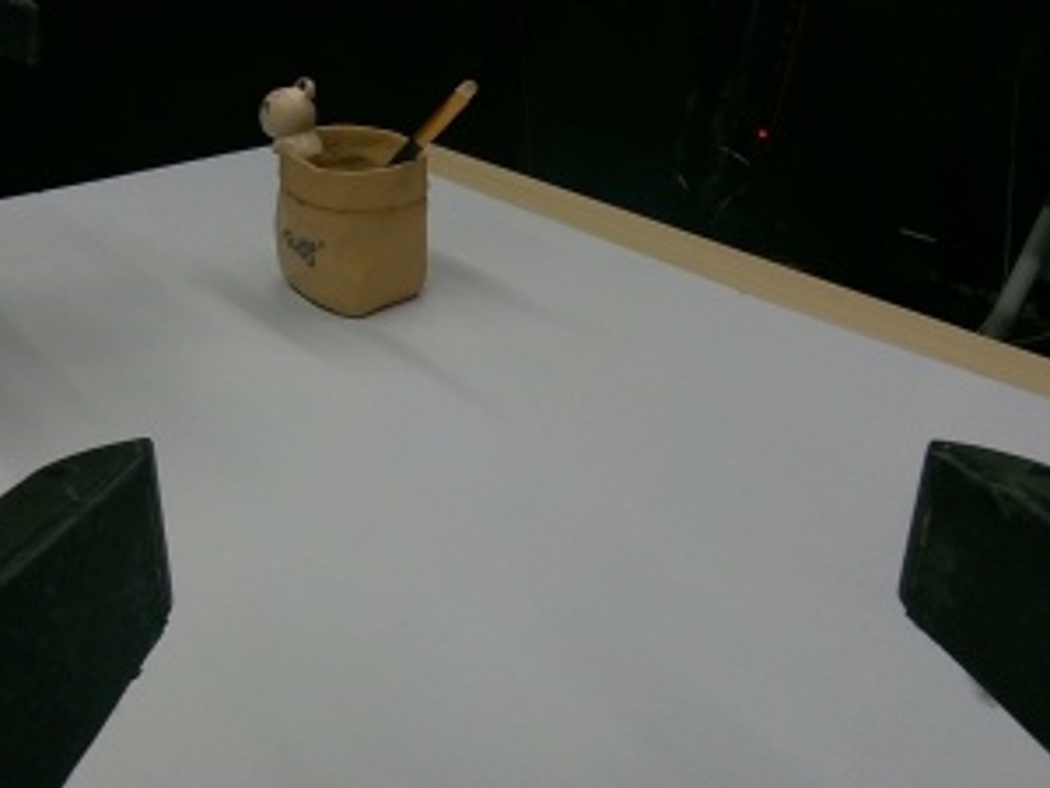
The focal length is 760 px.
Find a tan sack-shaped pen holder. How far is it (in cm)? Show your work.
Position in the image: (351, 201)
Opposite edges: (278, 220), (425, 220)
Size in the image = 425 - 278 = 147 px
Real size ≈ 7.5 cm
Depth = focal length × real size / size in the image = 760 × 7.5 / 147 = 38.8 cm
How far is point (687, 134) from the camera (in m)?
1.638
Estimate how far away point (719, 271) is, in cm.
50.3
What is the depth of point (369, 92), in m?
1.254
